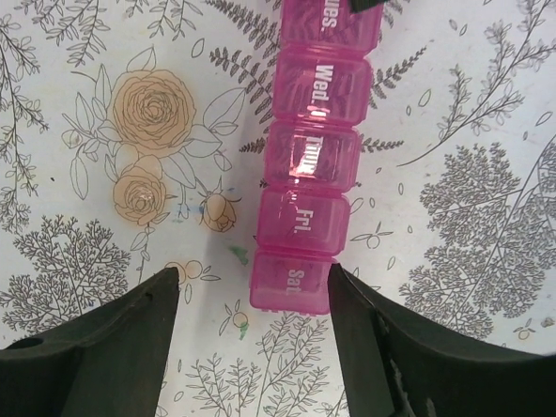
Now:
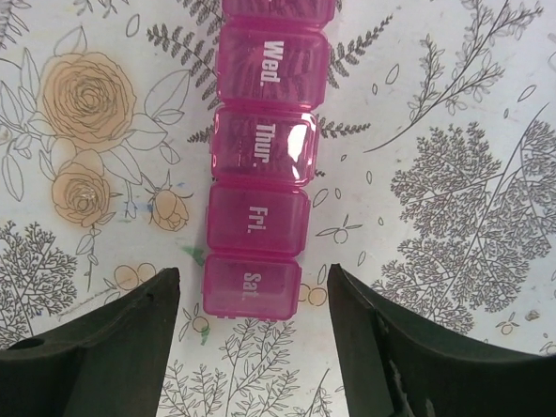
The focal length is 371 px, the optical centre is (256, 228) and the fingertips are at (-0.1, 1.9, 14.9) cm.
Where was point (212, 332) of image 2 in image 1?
[251, 328]
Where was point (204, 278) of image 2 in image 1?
[252, 274]
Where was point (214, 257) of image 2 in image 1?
[263, 255]
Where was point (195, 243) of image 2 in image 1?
[241, 243]
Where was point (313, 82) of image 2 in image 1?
[354, 102]
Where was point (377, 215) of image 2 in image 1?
[406, 223]
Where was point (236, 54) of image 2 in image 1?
[289, 75]
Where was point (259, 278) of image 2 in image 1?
[302, 275]
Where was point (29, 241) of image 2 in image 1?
[88, 237]
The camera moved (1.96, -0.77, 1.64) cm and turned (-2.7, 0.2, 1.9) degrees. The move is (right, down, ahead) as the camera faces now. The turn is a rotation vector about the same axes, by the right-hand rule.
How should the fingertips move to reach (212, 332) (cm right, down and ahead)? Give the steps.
Same point in image 1: (251, 328)
Lens distortion: small
Without the rotation = (251, 328) rotated by (2.7, -0.2, -1.9) degrees = (253, 310)
Parallax in x = 253 - 212 = 41 px
Pixels from centre = 253 - 256 = -3 px
Depth = (focal length * move right - pixels from centre * move ahead) / parallax = (371 * 1.96 - (-3) * 1.64) / 41 = (727.16 - (-4.92)) / 41 = 732.08 / 41 = 17.9 cm
Right of the camera = (x - centre x) * depth / focal length = (212 - 256) * 17.9 / 371 = -2.1 cm
Down from the camera = (y - centre y) * depth / focal length = (332 - 228) * 17.9 / 371 = 5.0 cm
Offset = (right, down, depth) - fingertips = (-2.1, 5.0, 17.9) - (-0.1, 1.9, 14.9) = (-2.0, 3.1, 3.0) cm
Is that point where the fingertips would close? no
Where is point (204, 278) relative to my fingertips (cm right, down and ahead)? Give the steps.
Same point in image 1: (252, 274)
Lens distortion: small
Without the rotation = (252, 274) rotated by (2.7, -0.2, -1.9) degrees = (252, 256)
Parallax in x = 252 - 204 = 48 px
Pixels from centre = 252 - 256 = -4 px
Depth = (focal length * move right - pixels from centre * move ahead) / parallax = (371 * 1.96 - (-4) * 1.64) / 48 = (727.16 - (-6.56)) / 48 = 733.72 / 48 = 15.3 cm
Right of the camera = (x - centre x) * depth / focal length = (204 - 256) * 15.3 / 371 = -2.1 cm
Down from the camera = (y - centre y) * depth / focal length = (278 - 228) * 15.3 / 371 = 2.1 cm
Offset = (right, down, depth) - fingertips = (-2.1, 2.1, 15.3) - (-0.1, 1.9, 14.9) = (-2.0, 0.2, 0.4) cm
Is that point where the fingertips would close? maybe
